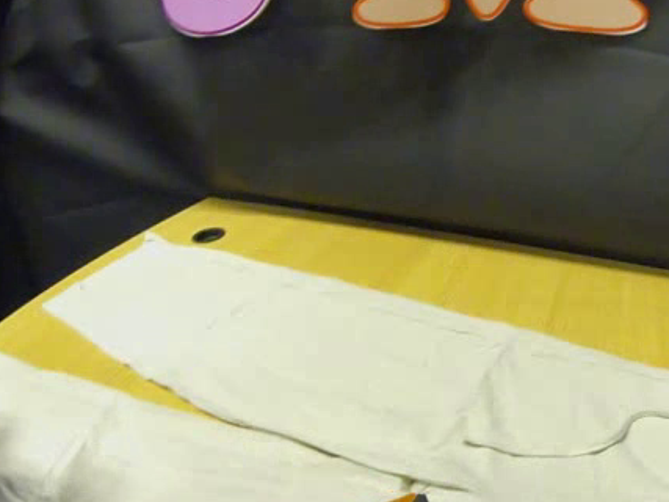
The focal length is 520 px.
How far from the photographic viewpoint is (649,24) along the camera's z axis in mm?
377

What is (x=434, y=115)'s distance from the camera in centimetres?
54.7

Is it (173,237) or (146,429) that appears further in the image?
(173,237)

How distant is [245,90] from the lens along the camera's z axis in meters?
0.638

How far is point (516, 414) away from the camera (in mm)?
354

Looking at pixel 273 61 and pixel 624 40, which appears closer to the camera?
pixel 624 40

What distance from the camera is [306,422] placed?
0.375 metres

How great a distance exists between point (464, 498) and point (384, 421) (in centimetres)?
9.7

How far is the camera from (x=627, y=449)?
29.6 cm

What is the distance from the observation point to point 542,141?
503 millimetres

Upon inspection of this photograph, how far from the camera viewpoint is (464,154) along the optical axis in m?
0.556

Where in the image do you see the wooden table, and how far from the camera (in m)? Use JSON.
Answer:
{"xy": [636, 303], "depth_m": 0.476}

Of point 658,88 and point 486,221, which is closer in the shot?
point 658,88

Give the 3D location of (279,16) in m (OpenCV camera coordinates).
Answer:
(-0.096, -0.317, 0.560)

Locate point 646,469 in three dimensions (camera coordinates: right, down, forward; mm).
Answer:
(209, 181, 274)

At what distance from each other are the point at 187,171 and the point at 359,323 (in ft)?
1.432

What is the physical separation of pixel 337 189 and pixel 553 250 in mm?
298

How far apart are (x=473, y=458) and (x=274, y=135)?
1.675 feet
